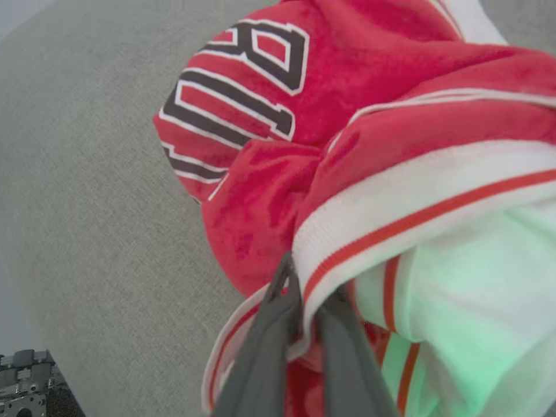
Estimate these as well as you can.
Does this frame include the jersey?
Yes

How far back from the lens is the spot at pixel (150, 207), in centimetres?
The z-distance from the camera to the spot at pixel (150, 207) is 18.7 cm.

